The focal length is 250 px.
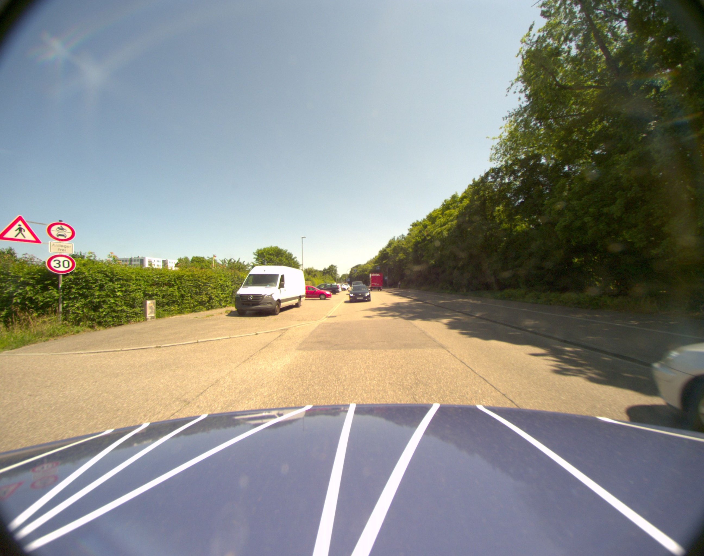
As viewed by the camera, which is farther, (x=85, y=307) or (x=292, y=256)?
(x=292, y=256)

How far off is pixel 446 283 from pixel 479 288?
366 inches

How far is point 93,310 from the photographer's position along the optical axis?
826cm

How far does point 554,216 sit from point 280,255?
4927 centimetres

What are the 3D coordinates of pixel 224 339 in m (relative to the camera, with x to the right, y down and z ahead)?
(-3.81, 1.73, 7.29)

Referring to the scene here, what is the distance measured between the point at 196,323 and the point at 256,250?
44.0 meters

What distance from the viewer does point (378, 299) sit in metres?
16.0

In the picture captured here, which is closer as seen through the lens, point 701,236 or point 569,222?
point 701,236

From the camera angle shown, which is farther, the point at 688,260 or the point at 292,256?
the point at 292,256

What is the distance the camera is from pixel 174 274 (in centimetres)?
1204

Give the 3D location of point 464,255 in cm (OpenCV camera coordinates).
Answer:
(1135, -259, 2521)

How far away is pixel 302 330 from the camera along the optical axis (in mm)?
8634

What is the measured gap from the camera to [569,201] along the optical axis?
38.8 ft

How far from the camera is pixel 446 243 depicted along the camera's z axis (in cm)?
2510

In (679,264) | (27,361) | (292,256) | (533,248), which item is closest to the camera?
(27,361)

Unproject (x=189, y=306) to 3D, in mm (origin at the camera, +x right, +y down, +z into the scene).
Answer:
(-8303, 1309, 12546)

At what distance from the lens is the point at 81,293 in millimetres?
7912

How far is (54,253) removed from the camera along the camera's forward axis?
7.51 meters

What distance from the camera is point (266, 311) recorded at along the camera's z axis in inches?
454

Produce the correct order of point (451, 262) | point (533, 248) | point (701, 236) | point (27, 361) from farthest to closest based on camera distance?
point (451, 262)
point (533, 248)
point (701, 236)
point (27, 361)

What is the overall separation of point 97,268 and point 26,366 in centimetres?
435

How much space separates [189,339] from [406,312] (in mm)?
7281

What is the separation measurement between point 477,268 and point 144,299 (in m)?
22.8
